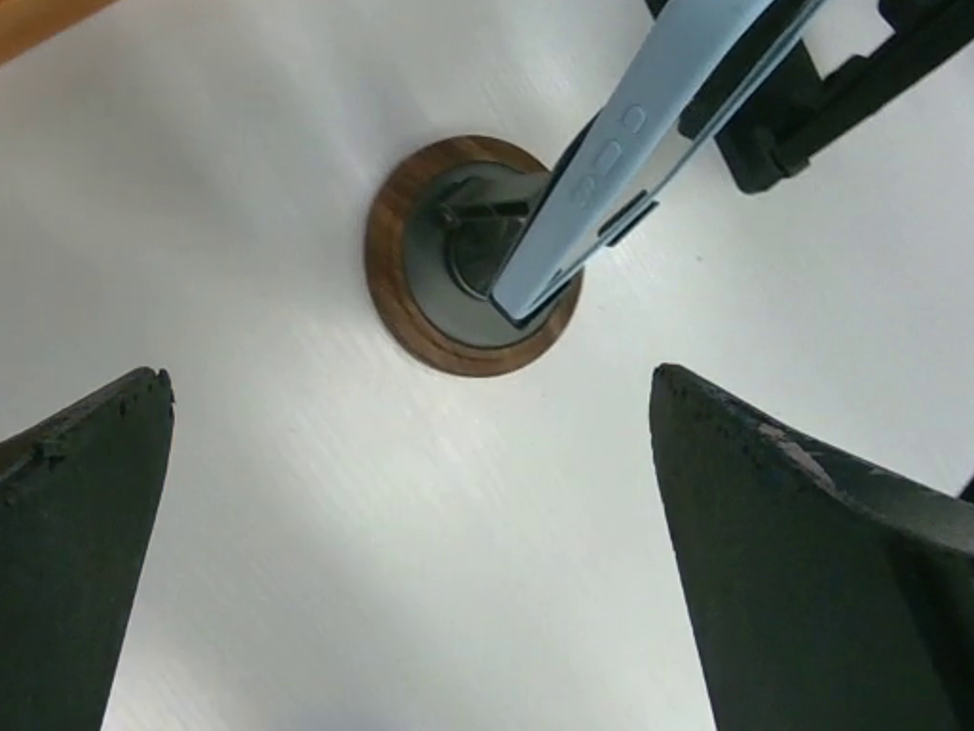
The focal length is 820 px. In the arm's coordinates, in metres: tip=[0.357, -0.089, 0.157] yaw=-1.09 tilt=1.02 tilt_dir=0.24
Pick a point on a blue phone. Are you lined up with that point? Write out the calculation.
Blue phone: pixel (720, 29)
Spot straight below the gripper: (259, 367)
Offset right in the picture ≈ 0.031 m
Offset up in the picture ≈ 0.051 m
Picture right, in the arm's axes = (cos(yaw), sin(yaw)) = (cos(-1.09), sin(-1.09)) = (0.462, -0.887)
Picture up, in the arm's axes = (-sin(yaw), cos(yaw)) = (0.887, 0.462)
Move = offset right * picture right + offset up * picture up = 0.031 * (0.462, -0.887) + 0.051 * (0.887, 0.462) = (0.060, -0.004) m
New position = tip + move = (0.357, -0.089) + (0.060, -0.004) = (0.417, -0.093) m
Length of the move = sqrt(0.060^2 + (-0.004)^2) = 0.060 m
Lined up (within 0.02 m)? 0.060 >= 0.02, so no
